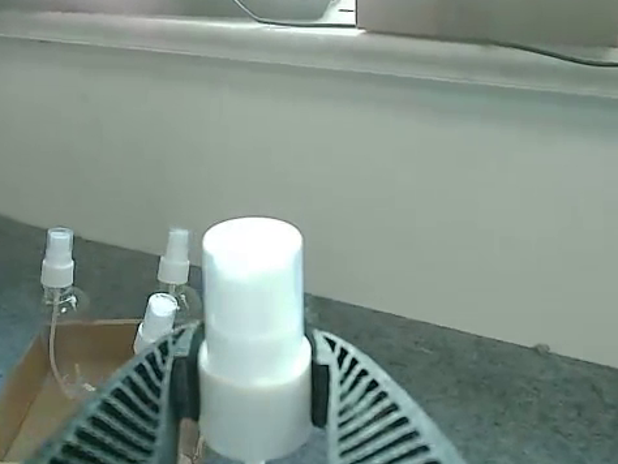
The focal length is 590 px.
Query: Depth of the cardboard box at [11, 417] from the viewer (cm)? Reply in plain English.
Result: The cardboard box at [11, 417] appears at a camera distance of 43.3 cm.
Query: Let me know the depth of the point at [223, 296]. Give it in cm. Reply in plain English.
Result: Seen from the camera, the point at [223, 296] lies at a depth of 10.9 cm.
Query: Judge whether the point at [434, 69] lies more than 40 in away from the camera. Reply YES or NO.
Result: NO
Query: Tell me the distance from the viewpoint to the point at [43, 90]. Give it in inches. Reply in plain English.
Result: Relative to the camera, the point at [43, 90] sits at a depth of 23.6 in.
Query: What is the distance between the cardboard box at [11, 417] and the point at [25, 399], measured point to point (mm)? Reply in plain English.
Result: Taking depth into account, the cardboard box at [11, 417] and the point at [25, 399] are 25 mm apart.
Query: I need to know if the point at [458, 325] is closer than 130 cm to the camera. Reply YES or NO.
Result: YES
